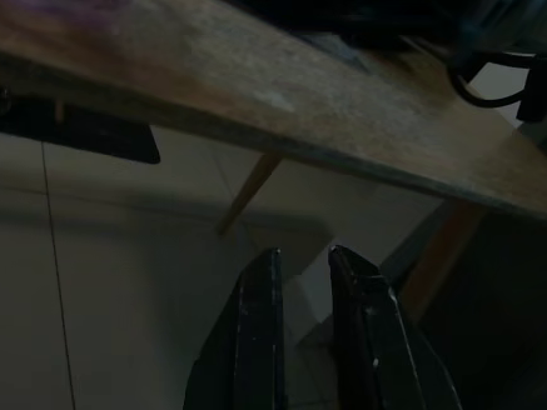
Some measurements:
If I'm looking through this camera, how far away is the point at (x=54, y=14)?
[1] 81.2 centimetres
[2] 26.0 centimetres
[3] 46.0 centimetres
2
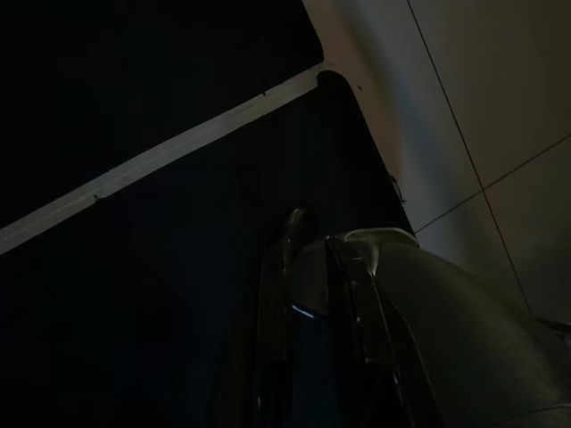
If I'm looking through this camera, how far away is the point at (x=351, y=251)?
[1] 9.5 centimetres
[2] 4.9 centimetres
1
